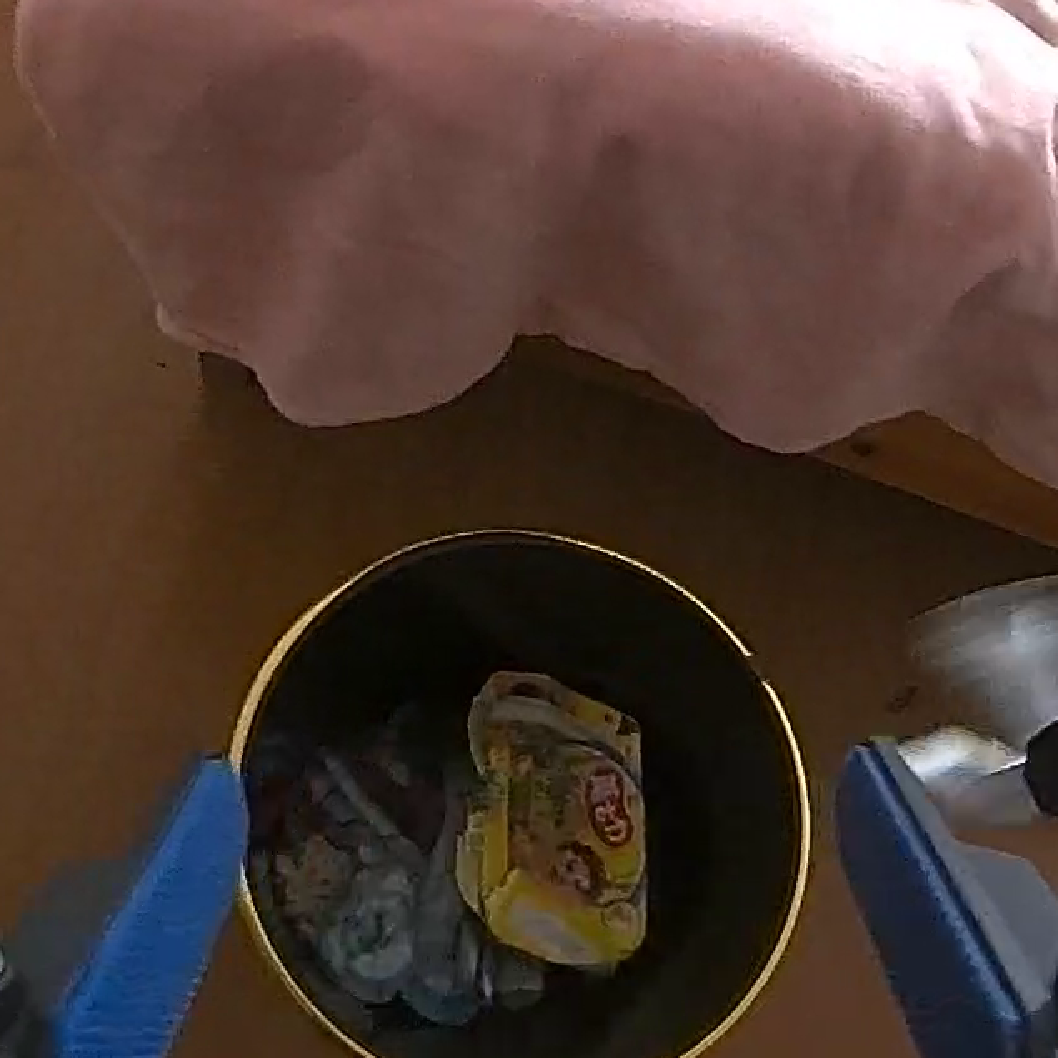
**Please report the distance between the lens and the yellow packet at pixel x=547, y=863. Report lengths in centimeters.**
approximately 51.4 cm

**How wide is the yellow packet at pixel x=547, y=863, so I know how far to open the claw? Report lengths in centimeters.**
approximately 9.4 cm

